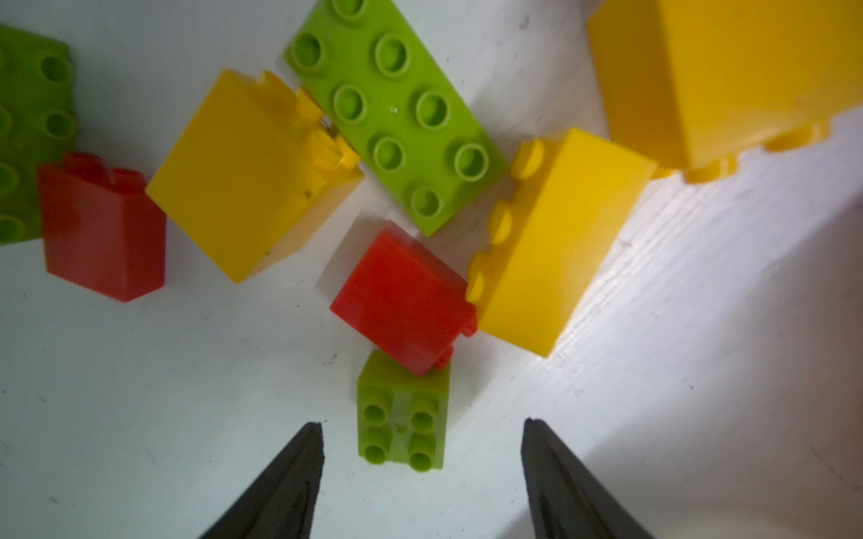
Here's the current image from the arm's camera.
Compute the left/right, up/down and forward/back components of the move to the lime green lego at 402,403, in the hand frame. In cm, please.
Left: 0.7 centimetres, then up: 0.3 centimetres, then forward: 1.1 centimetres
